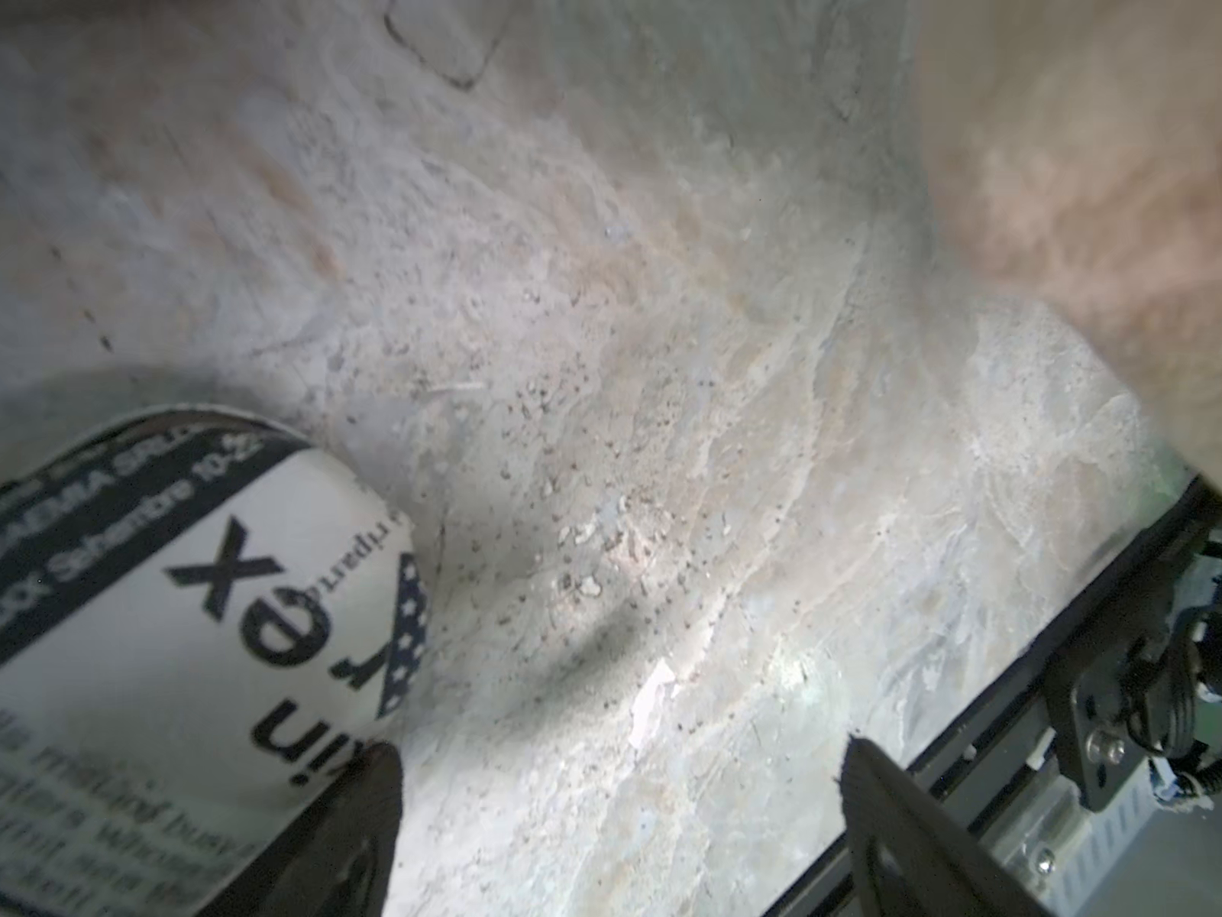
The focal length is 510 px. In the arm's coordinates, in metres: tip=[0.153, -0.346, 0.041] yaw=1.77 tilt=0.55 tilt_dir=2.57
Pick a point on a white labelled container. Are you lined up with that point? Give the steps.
White labelled container: at (156, 605)
Spot straight below the gripper: (569, 683)
Error right in the picture: about -0.064 m
Error up in the picture: about 0.037 m
Picture right, in the arm's axes = (cos(yaw), sin(yaw)) = (cos(1.77), sin(1.77)) = (-0.198, 0.980)
Picture up, in the arm's axes = (-sin(yaw), cos(yaw)) = (-0.980, -0.198)
Move = error right * picture right + error up * picture up = -0.064 * (-0.198, 0.980) + 0.037 * (-0.980, -0.198) = (-0.024, -0.070) m
Target = tip + move = (0.153, -0.346) + (-0.024, -0.070) = (0.129, -0.416) m
Distance to move = sqrt((-0.024)^2 + (-0.070)^2) = 0.074 m
Lined up (within 0.02 m)? 0.074 >= 0.02, so no
